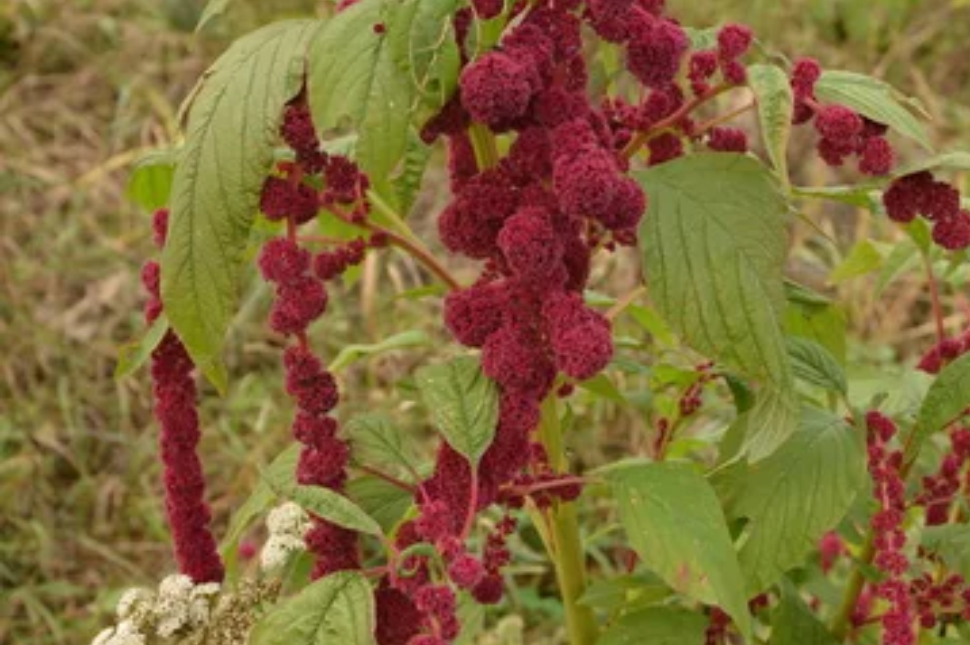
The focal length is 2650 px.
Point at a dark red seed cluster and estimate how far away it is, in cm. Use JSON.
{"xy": [180, 440], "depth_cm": 122.0}
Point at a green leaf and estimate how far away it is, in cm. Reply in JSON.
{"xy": [226, 180], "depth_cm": 109.8}
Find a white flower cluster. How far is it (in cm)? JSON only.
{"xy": [150, 621], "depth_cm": 125.4}
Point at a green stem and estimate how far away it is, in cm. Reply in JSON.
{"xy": [567, 556], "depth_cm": 130.5}
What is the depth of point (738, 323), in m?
1.119
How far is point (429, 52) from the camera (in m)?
1.061
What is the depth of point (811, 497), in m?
1.207
